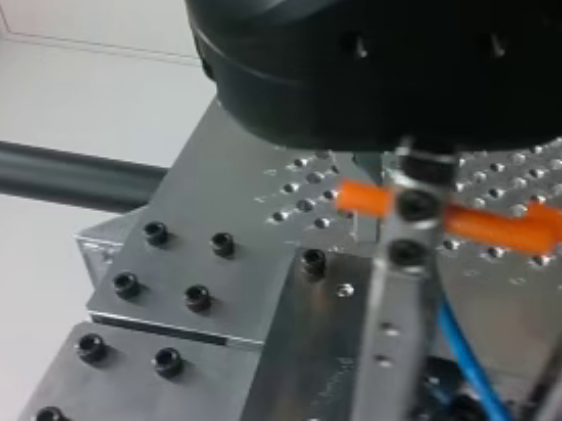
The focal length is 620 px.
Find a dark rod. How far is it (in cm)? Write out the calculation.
Position in the image: (95, 182)
Edge pixels: (26, 197), (34, 147)
Apparent size = √((34 - 26)² + (197 - 147)²) = 51 px
Real size ≈ 2.9 cm
Distance = focal length × real size / apparent size = 620 × 2.9 / 51 = 35.3 cm
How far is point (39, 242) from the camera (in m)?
1.215
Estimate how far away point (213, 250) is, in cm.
27.1
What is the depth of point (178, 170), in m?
0.312
